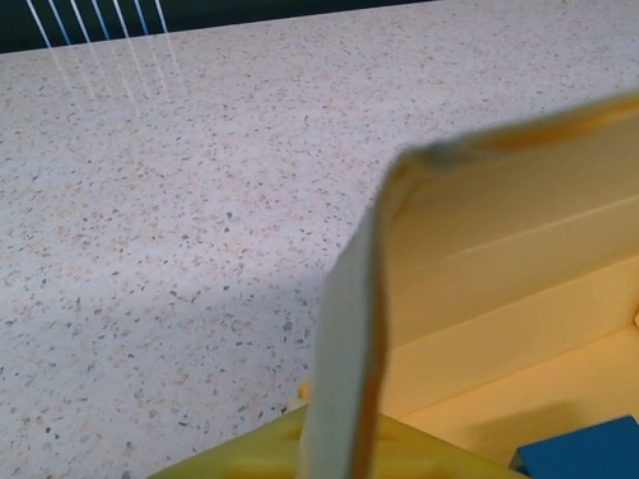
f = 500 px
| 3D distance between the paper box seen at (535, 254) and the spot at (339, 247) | 13cm |
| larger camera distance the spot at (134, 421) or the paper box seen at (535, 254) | The spot at (134, 421) |
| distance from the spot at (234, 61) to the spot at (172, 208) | 18cm |
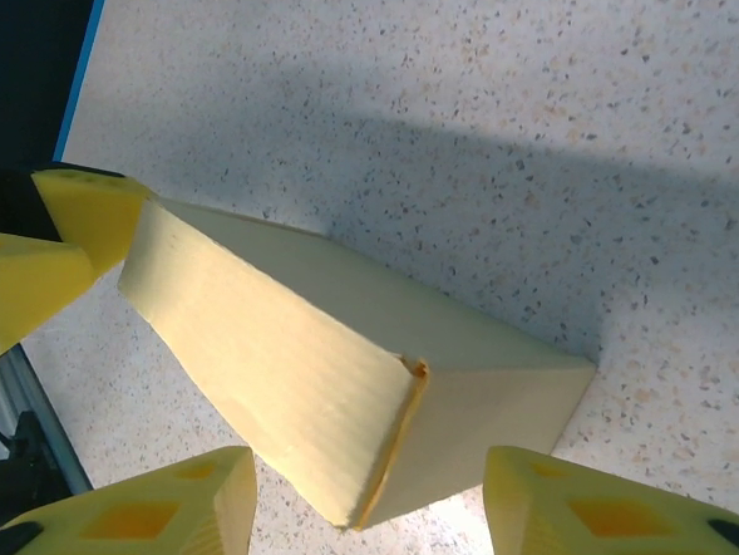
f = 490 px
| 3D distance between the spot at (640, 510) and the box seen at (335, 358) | 7cm |
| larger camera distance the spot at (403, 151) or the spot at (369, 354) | The spot at (403, 151) |
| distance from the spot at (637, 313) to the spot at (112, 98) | 56cm |
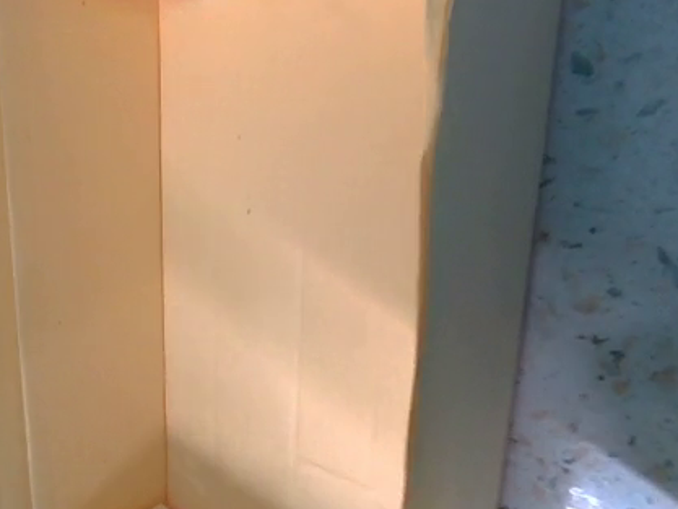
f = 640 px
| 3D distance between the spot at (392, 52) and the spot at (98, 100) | 7cm |
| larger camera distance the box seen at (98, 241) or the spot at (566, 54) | The box seen at (98, 241) |
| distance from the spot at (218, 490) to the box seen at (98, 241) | 7cm |
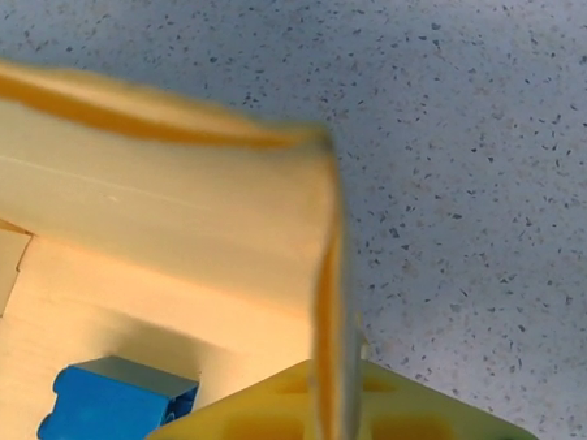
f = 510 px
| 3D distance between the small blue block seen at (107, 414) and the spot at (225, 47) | 17cm |
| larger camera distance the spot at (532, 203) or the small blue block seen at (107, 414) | The spot at (532, 203) |
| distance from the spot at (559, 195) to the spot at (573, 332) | 6cm |
